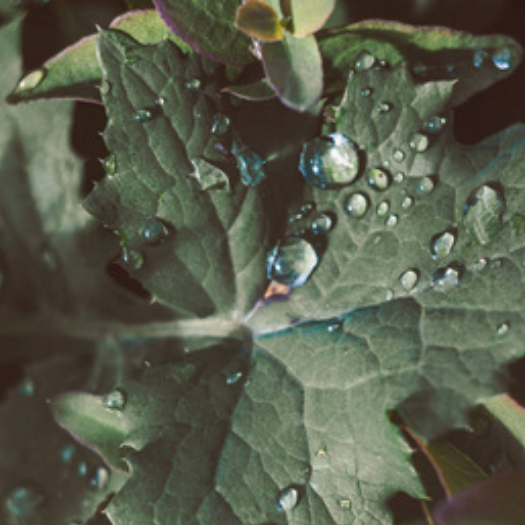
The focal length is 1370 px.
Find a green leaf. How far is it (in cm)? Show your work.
Position in the image: (178, 182)
Edges: (127, 35), (231, 325)
Apparent size = sqrt((231 - 127)^2 + (325 - 35)^2) = 308 px
Real size ≈ 2.6 cm
Distance = focal length * real size / apparent size = 1370 * 2.6 / 308 = 11.6 cm
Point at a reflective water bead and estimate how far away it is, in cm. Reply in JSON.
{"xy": [329, 162], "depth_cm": 11.7}
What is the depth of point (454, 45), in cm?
12.0
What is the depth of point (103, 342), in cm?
14.2
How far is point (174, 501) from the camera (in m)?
0.112
